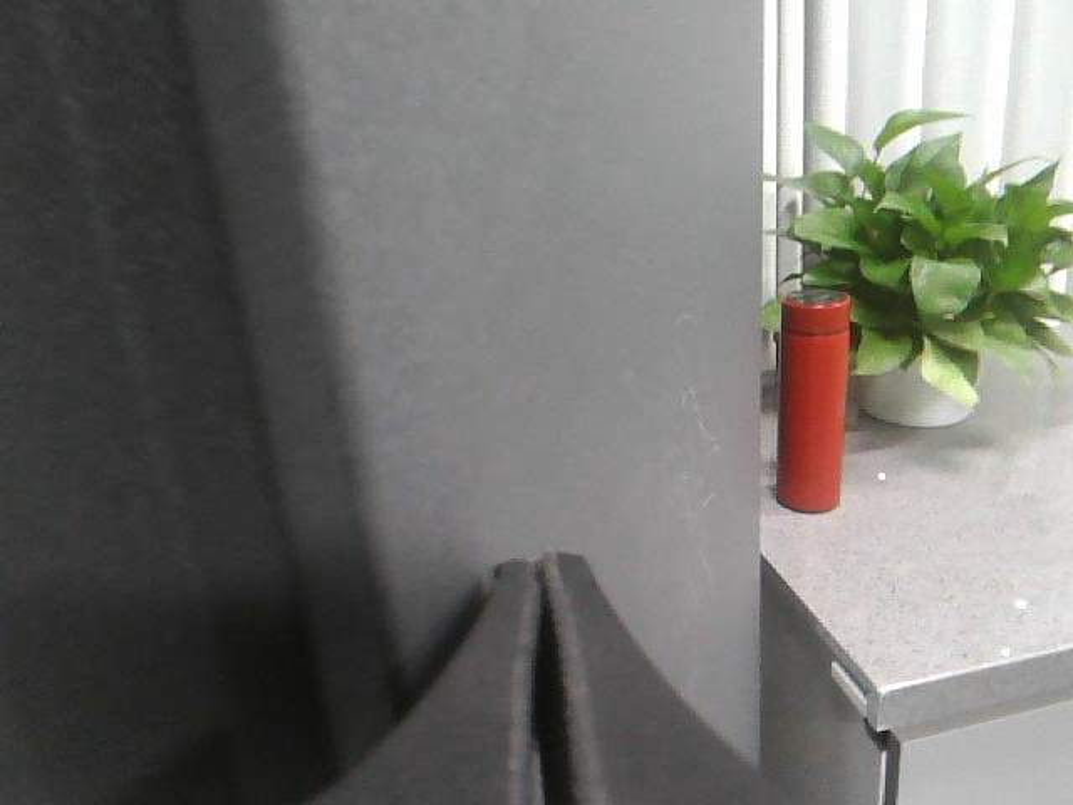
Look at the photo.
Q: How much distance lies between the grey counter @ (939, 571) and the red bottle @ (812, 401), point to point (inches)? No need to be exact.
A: 7 in
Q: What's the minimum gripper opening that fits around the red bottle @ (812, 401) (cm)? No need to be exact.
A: 6 cm
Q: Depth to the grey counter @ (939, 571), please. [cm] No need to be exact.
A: 74 cm
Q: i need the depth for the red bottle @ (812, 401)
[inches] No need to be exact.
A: 32 in
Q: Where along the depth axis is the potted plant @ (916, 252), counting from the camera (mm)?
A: 881 mm
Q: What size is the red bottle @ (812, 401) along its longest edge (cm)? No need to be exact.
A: 23 cm
